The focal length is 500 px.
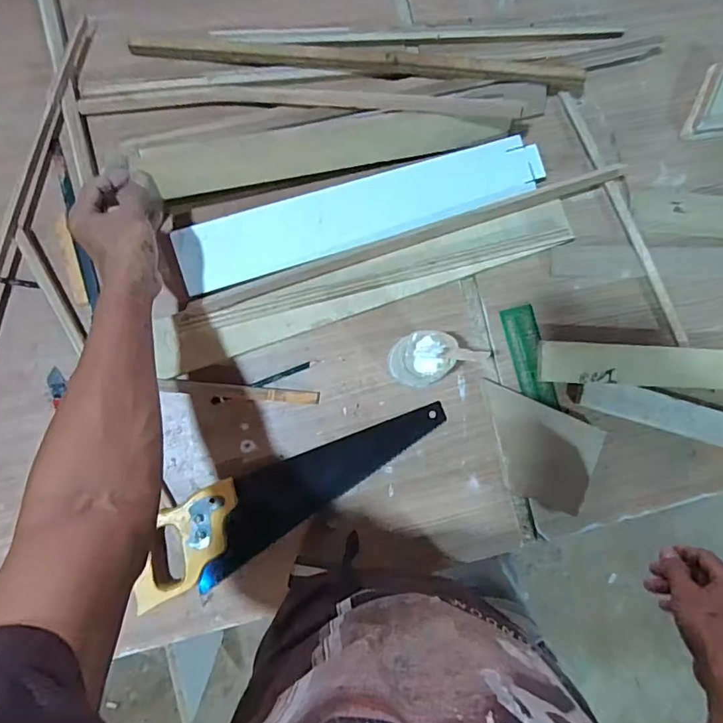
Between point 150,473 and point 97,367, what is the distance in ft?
0.316

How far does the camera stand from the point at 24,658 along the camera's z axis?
0.217m

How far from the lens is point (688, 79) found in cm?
68.7

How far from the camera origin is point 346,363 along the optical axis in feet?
2.065

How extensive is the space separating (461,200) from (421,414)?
275mm

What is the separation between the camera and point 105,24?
0.606 m

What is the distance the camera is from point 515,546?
0.631m

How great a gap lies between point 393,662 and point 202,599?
13.10 inches

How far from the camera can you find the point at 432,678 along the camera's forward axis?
319 millimetres

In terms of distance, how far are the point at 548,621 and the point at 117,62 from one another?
4.980 ft

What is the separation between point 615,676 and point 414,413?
119.9 cm

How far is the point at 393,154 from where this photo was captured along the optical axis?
629 millimetres

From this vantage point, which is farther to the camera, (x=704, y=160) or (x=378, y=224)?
(x=704, y=160)

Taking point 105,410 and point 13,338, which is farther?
point 13,338

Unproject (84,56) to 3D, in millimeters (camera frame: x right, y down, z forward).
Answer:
(-339, -374, 607)

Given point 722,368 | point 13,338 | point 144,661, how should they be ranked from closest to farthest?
point 13,338 → point 722,368 → point 144,661

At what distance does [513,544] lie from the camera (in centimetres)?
63.2

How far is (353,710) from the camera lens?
0.827ft

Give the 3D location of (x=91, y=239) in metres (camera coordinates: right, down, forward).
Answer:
(-0.253, -0.114, 0.464)

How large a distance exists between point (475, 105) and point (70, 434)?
23.19 inches

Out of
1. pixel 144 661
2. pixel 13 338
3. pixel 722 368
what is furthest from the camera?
pixel 144 661

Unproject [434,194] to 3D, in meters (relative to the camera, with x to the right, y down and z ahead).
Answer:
(0.092, -0.210, 0.627)

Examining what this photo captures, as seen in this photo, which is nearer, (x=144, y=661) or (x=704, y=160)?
(x=704, y=160)
